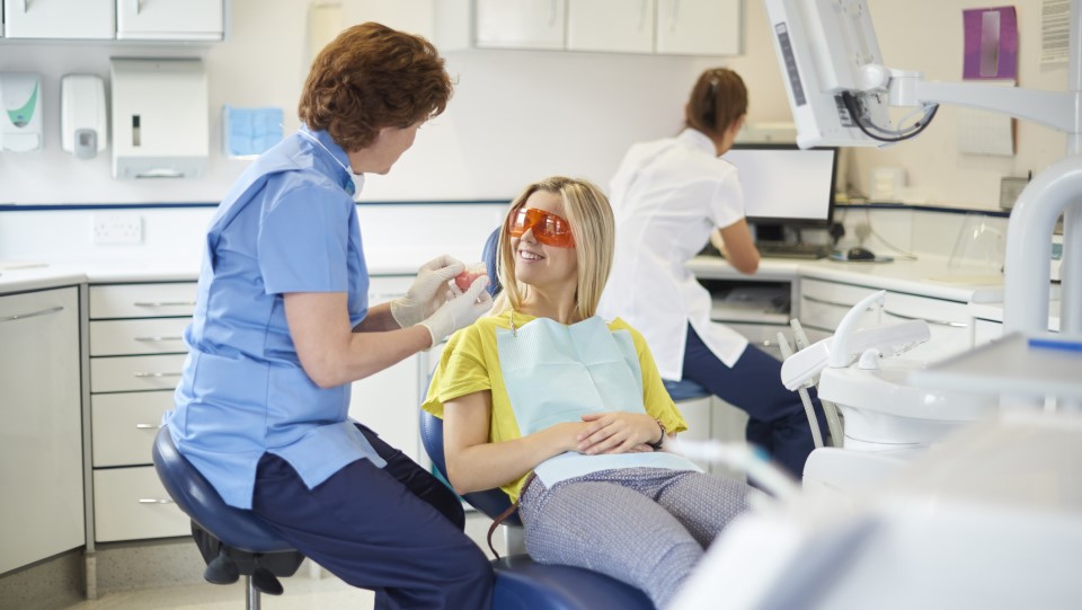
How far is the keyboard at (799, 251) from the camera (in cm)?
421.9
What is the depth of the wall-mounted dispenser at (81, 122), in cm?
364.5
